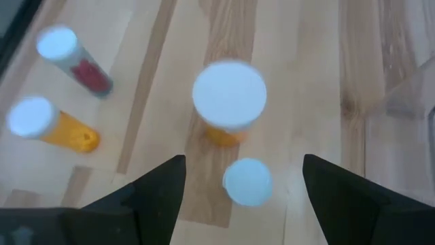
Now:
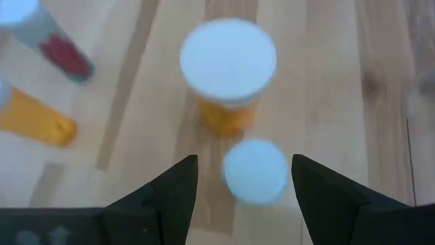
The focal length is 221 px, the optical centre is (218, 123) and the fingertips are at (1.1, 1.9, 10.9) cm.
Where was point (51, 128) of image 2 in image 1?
[80, 138]
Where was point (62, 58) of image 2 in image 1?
[88, 79]
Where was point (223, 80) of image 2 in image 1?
[225, 111]
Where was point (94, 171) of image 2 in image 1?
[115, 174]
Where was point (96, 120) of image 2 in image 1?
[116, 131]
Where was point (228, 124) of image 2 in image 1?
[226, 138]
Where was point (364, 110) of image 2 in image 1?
[341, 126]
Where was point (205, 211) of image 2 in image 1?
[207, 209]
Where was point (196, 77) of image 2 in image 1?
[205, 108]
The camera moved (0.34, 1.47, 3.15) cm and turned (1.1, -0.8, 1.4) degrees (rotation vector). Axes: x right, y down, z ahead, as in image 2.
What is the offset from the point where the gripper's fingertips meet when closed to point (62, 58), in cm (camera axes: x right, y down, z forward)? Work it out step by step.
Same point in image 1: (88, 79)
Lens distortion: small
Without the rotation = (88, 79) rotated by (-1.1, 0.8, -1.4) degrees = (92, 87)
Parallax in x = 92 - 62 = 30 px
Pixels from centre = 92 - 218 = -126 px
Depth = (focal length * move right - pixels from centre * move ahead) / parallax = (221 * 0.34 - (-126) * 3.15) / 30 = (75.14 - (-396.9)) / 30 = 472.04 / 30 = 15.7 cm
Right of the camera ~ -11.3 cm
Down from the camera ~ -4.7 cm
Offset = (right, down, depth) - fingertips = (-11.3, -4.7, 15.7) - (1.1, 1.9, 10.9) = (-12.4, -6.6, 4.8) cm
Is that point where the fingertips would close? no
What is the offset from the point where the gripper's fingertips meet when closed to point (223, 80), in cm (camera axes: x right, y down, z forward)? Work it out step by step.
Same point in image 1: (225, 111)
Lens distortion: small
Without the rotation = (225, 111) rotated by (-1.1, 0.8, -1.4) degrees = (228, 115)
Parallax in y = 115 - 80 = 35 px
Pixels from centre = 115 - 123 = -8 px
Depth = (focal length * move down - pixels from centre * move ahead) / parallax = (221 * 1.47 - (-8) * 3.15) / 35 = (324.87 - (-25.2)) / 35 = 350.07 / 35 = 10.0 cm
Right of the camera = (x - centre x) * depth / focal length = (223 - 218) * 10.0 / 221 = 0.2 cm
Down from the camera = (y - centre y) * depth / focal length = (80 - 123) * 10.0 / 221 = -1.9 cm
Offset = (right, down, depth) - fingertips = (0.2, -1.9, 10.0) - (1.1, 1.9, 10.9) = (-0.9, -3.8, -0.9) cm
Is that point where the fingertips would close? no
